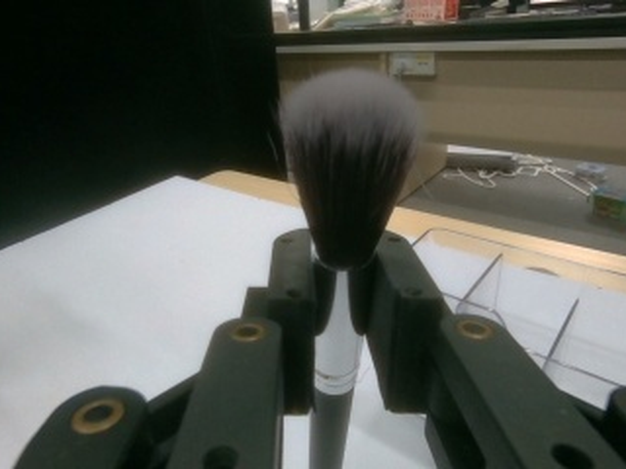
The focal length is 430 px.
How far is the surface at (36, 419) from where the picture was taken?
28.6 centimeters

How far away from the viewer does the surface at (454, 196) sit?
201.1 centimeters

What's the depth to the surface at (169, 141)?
129.7 centimeters

